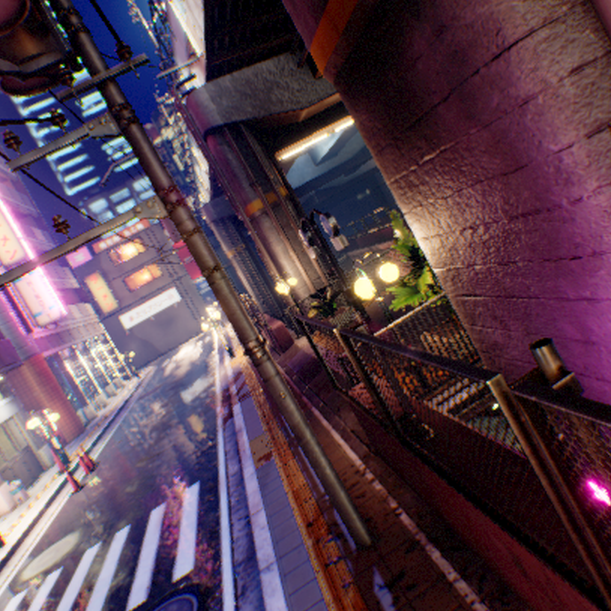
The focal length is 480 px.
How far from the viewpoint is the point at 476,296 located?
542 centimetres

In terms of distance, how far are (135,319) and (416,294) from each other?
4419 cm

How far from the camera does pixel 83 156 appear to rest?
72157 millimetres

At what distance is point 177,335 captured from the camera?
48.9 meters

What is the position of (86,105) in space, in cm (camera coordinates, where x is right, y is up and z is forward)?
(-3424, 3127, 7191)

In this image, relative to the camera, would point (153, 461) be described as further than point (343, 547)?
Yes

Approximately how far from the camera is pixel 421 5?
3.63 m

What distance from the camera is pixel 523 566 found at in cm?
319

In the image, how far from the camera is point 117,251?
48.0 metres

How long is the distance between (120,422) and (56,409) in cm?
372

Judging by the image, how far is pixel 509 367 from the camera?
5634mm

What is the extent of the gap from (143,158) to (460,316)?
4.16m

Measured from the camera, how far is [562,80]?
320cm

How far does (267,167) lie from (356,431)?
450 inches

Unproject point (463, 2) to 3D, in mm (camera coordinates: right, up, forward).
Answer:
(1113, 2157, 3293)

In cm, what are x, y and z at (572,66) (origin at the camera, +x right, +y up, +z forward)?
(181, 163, 320)

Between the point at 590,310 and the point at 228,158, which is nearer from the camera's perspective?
the point at 590,310

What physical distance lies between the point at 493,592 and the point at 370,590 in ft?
3.89

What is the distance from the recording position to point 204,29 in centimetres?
1234

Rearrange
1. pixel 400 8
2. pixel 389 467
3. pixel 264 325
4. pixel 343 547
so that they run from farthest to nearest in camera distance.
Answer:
1. pixel 264 325
2. pixel 389 467
3. pixel 343 547
4. pixel 400 8

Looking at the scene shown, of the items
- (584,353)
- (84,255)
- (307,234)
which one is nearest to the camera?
(584,353)

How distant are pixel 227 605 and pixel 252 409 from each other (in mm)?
6453

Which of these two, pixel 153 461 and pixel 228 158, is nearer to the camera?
pixel 153 461
